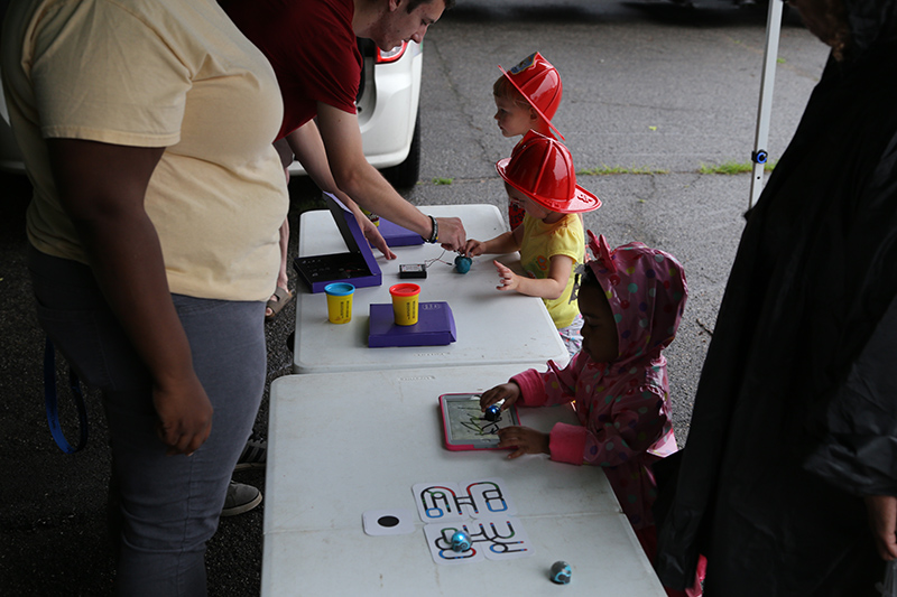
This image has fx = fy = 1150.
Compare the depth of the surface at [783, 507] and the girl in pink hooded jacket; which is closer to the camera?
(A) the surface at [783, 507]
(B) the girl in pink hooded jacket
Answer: A
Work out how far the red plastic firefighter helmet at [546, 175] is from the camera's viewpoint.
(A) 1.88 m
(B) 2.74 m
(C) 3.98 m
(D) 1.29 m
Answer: B
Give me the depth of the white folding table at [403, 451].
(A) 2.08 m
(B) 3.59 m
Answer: A
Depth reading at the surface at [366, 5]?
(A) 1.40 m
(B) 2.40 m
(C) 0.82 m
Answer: B
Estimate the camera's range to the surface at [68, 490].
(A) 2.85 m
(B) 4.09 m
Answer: A
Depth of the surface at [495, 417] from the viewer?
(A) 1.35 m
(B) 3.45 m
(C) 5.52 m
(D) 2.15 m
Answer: D
